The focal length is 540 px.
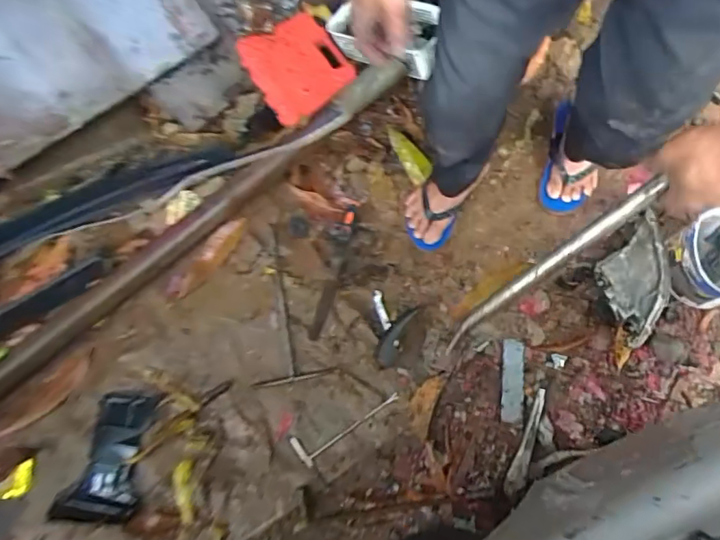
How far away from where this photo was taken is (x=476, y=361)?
1.069 meters

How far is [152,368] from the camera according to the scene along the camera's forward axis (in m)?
1.132

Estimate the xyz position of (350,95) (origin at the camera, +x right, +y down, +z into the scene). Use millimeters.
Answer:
(-18, -367, 1115)

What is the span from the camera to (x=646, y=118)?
0.604 meters

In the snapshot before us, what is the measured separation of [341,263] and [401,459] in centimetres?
39.1

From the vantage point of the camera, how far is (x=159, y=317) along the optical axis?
3.798ft

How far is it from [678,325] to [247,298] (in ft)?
2.842

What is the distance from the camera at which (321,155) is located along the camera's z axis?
1205 mm

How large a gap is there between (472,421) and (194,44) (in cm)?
101.1

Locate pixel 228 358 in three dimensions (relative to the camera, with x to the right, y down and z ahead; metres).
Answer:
(-0.253, 0.170, 1.126)

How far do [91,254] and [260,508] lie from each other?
0.620 meters

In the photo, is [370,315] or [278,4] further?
[278,4]

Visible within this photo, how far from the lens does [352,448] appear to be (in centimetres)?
106.7

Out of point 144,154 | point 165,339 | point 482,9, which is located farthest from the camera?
point 144,154

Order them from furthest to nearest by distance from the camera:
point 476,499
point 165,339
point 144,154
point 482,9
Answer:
point 144,154 → point 165,339 → point 476,499 → point 482,9

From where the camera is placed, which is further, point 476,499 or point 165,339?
point 165,339

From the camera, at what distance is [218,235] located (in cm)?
114.2

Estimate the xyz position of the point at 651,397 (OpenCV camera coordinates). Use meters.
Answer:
(0.560, 0.244, 1.009)

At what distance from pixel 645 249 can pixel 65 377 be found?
3.868 ft

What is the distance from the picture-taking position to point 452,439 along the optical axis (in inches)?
40.85

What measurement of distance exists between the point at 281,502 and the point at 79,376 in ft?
1.593

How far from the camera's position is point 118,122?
136.4cm
